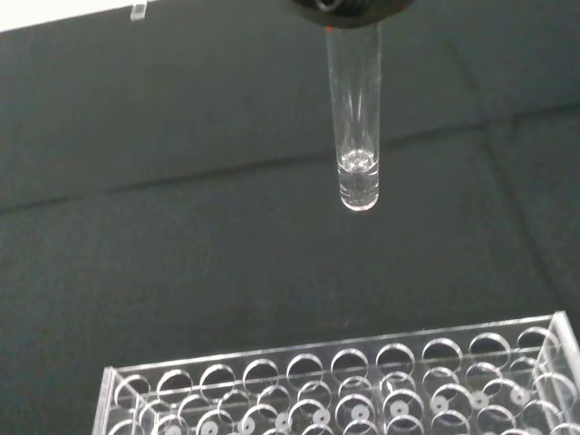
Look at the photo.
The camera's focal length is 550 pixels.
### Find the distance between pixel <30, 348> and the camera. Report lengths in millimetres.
425

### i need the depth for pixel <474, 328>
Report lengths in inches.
11.8

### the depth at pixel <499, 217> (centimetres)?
42.1

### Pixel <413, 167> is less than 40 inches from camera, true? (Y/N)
Y

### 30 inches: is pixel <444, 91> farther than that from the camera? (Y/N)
N

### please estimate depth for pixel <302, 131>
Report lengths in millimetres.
524

